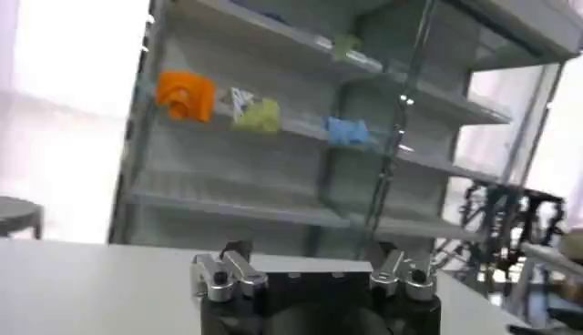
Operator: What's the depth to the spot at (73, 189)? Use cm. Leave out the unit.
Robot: 144.6
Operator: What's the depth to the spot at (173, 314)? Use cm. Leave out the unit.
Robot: 38.0
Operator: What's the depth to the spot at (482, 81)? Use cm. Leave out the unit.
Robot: 169.2
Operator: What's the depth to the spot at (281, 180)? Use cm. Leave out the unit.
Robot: 159.9
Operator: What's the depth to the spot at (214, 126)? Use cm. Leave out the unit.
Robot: 141.3
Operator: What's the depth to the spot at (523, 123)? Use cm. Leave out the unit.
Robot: 166.6
